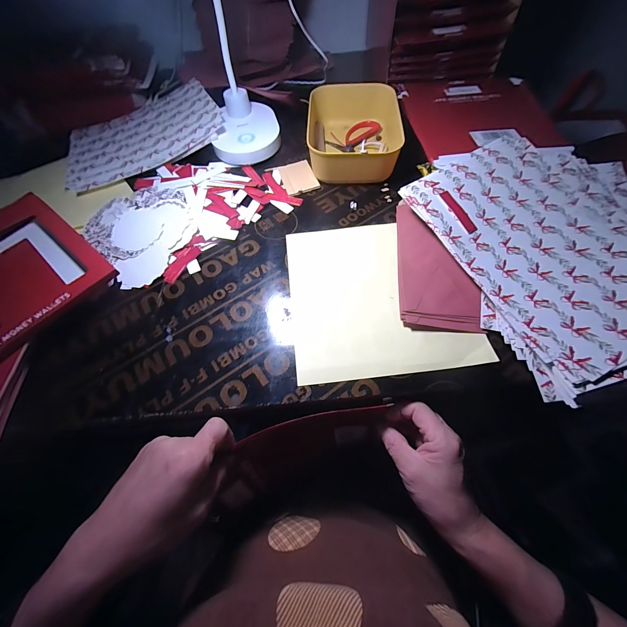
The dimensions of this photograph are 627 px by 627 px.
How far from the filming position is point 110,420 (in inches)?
11.47

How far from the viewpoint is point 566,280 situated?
30.3 centimetres

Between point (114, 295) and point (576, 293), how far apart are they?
535 mm

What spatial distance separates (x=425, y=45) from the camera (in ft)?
1.637

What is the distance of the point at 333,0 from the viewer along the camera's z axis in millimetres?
616

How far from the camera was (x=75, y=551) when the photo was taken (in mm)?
201

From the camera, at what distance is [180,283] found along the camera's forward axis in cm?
37.3

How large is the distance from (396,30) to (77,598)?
0.787 metres

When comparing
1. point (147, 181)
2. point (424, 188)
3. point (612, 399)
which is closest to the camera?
point (424, 188)

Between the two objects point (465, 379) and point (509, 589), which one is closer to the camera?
point (509, 589)

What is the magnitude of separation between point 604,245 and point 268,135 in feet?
1.591

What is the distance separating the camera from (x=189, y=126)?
19.87 inches

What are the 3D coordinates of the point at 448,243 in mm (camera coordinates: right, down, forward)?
(158, -82, 332)

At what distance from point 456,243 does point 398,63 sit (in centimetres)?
42.5

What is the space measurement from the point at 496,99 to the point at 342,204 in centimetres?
34.2

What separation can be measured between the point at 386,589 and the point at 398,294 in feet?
0.904

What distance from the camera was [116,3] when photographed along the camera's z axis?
0.598 metres

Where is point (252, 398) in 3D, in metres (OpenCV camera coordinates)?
(-0.064, 0.089, 0.296)

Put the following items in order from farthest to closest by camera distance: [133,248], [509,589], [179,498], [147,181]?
1. [147,181]
2. [133,248]
3. [509,589]
4. [179,498]

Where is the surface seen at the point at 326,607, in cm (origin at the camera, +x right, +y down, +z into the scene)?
(1.0, 21.8, 21.1)

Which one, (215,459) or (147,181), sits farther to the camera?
(147,181)

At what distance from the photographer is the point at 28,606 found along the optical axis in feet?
0.639

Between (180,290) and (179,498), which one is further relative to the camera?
(180,290)
